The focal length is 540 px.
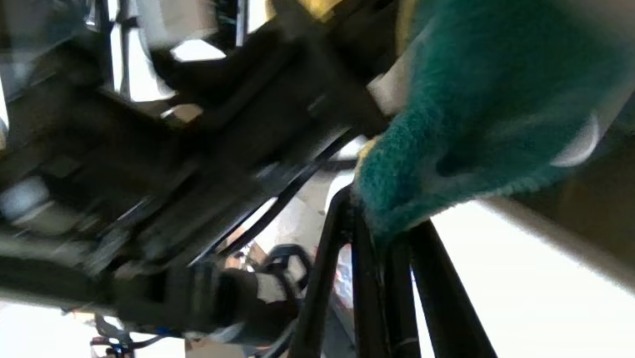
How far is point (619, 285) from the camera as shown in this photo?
259 mm

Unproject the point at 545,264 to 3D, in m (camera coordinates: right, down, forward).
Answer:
(0.128, 0.048, 0.298)

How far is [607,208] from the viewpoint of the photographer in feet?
1.138

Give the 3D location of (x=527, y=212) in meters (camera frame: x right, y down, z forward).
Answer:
(0.126, 0.020, 0.320)

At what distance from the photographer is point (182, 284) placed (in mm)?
500

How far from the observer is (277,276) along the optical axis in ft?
2.053

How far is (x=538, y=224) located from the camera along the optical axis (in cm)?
30.8

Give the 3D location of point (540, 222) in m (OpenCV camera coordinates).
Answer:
(0.130, 0.025, 0.310)

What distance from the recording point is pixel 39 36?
3.902 feet

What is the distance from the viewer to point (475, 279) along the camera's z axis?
352 mm

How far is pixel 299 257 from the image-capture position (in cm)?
65.4

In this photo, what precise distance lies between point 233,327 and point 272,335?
55 millimetres

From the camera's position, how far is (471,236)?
35.2 centimetres
